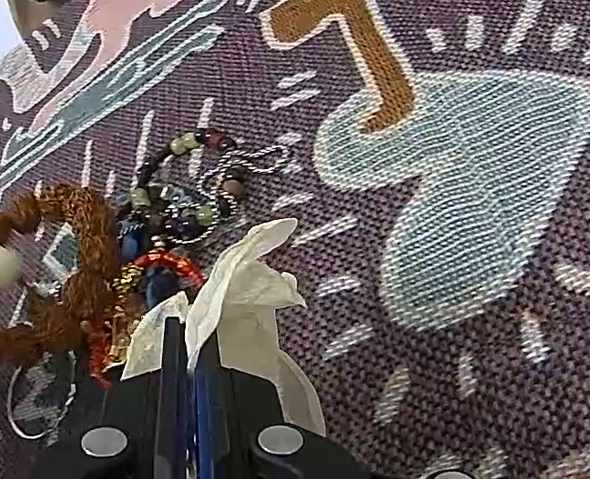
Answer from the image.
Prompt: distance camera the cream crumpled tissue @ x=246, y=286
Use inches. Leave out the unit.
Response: 5.3

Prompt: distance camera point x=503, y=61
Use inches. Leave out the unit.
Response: 8.0

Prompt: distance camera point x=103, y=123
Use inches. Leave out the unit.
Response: 13.5

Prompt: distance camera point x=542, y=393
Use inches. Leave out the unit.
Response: 5.4

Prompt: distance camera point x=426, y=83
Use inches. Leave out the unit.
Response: 8.6

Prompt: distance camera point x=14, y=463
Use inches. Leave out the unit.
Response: 8.6

